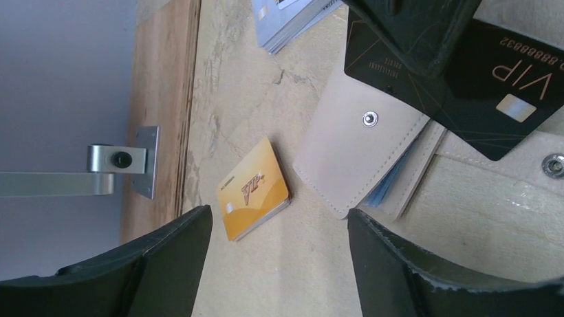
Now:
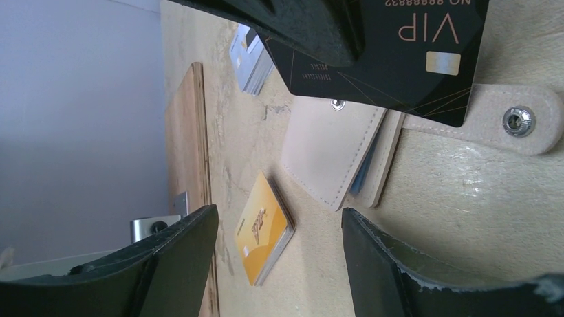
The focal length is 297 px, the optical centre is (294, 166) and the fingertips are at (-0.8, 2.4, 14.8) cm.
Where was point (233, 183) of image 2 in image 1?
[221, 135]
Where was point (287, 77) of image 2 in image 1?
[351, 58]
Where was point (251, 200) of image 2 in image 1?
[247, 162]
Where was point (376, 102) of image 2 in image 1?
[427, 112]
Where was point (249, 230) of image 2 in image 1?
[238, 189]
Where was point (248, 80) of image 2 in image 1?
[271, 38]
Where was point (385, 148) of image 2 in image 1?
[415, 170]
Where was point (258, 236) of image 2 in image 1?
[248, 198]
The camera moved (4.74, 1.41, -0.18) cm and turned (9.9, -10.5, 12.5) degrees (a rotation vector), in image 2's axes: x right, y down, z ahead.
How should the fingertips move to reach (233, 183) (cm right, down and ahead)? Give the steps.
Match in image 1: (221, 135)
Lens distortion: small
With the camera's turn undone = (221, 135) rotated by (-9.9, 10.5, -12.5) degrees = (277, 197)
Disparity in x = 277 - 233 = 44 px
Pixels from centre = 277 - 294 = -17 px
Depth = (focal length × move right - pixels from centre × move ahead) / disparity = (297 × 4.74 - (-17) × (-0.18)) / 44 = (1407.78 - 3.06) / 44 = 1404.72 / 44 = 31.9 cm
Right of the camera = (x - centre x) × depth / focal length = (233 - 294) × 31.9 / 297 = -6.6 cm
Down from the camera = (y - centre y) × depth / focal length = (183 - 166) × 31.9 / 297 = 1.8 cm
From the fingertips = (right, down, depth) - fingertips = (-6.6, 1.8, 31.9) - (-0.8, 2.4, 14.8) = (-5.8, -0.6, 17.1) cm
Between the fingers? no
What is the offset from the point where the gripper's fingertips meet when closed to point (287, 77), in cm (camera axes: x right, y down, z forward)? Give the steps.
Match in image 1: (351, 58)
Lens distortion: small
With the camera's turn undone = (351, 58) rotated by (-9.9, 10.5, -12.5) degrees = (386, 94)
Disparity in x = 386 - 287 = 99 px
Pixels from centre = 386 - 294 = 92 px
Depth = (focal length × move right - pixels from centre × move ahead) / disparity = (297 × 4.74 - 92 × (-0.18)) / 99 = (1407.78 - (-16.56)) / 99 = 1424.34 / 99 = 14.4 cm
Right of the camera = (x - centre x) × depth / focal length = (287 - 294) × 14.4 / 297 = -0.3 cm
Down from the camera = (y - centre y) × depth / focal length = (77 - 166) × 14.4 / 297 = -4.3 cm
From the fingertips = (right, down, depth) - fingertips = (-0.3, -4.3, 14.4) - (-0.8, 2.4, 14.8) = (0.5, -6.7, -0.4) cm
Between the fingers? no
